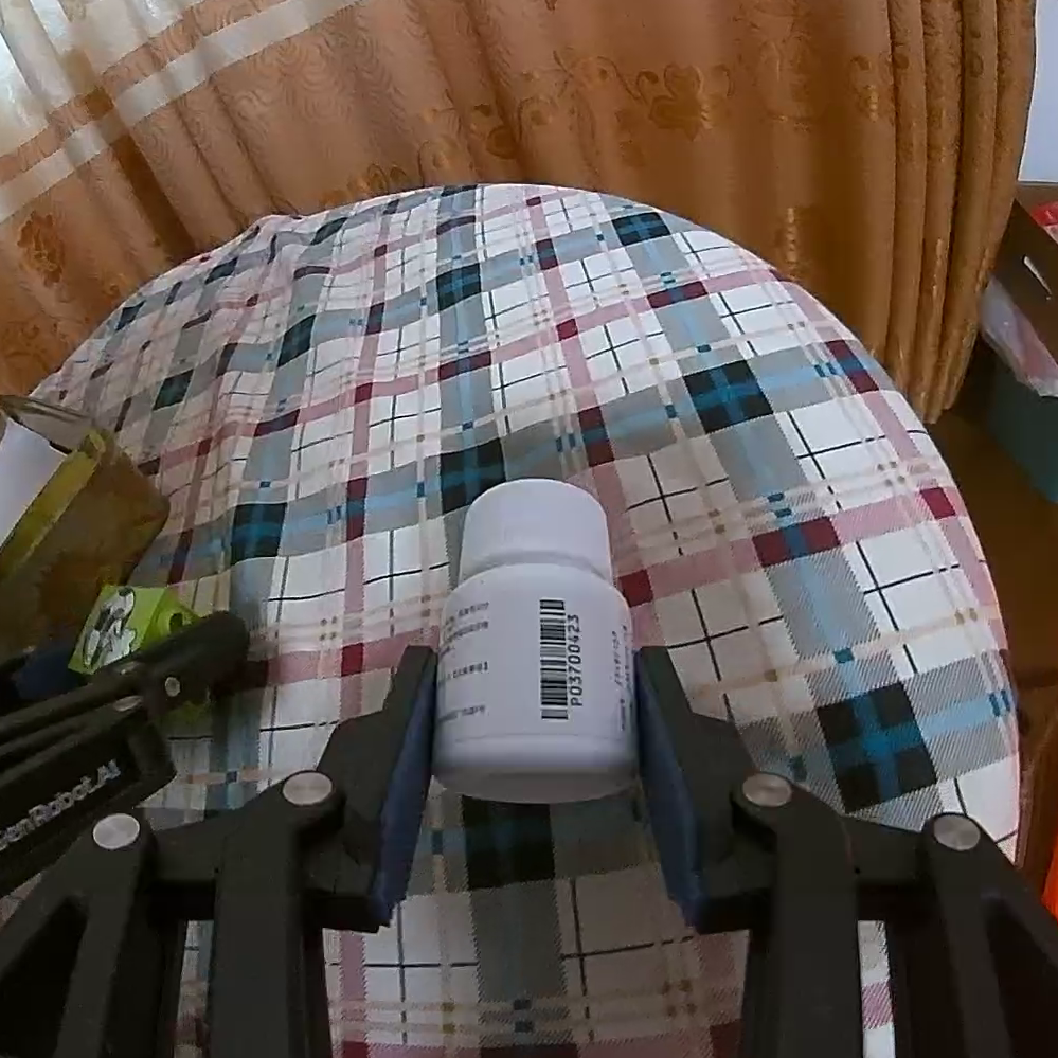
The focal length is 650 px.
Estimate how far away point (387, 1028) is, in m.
0.105
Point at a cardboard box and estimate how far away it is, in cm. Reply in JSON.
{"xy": [1055, 300], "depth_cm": 56.3}
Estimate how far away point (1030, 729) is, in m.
0.269
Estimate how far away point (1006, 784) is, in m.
0.098
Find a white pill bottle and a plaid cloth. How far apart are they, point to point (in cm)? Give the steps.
White pill bottle: at (537, 667), depth ≈ 10.1 cm
Plaid cloth: at (320, 391), depth ≈ 25.3 cm
Offset across the image ≈ 11.1 cm
Depth offset = 25.3 - 10.1 = 15.2 cm
Distance = √(offset across the image² + depth offset²) = √(11.1² + 15.2²) = 18.8 cm
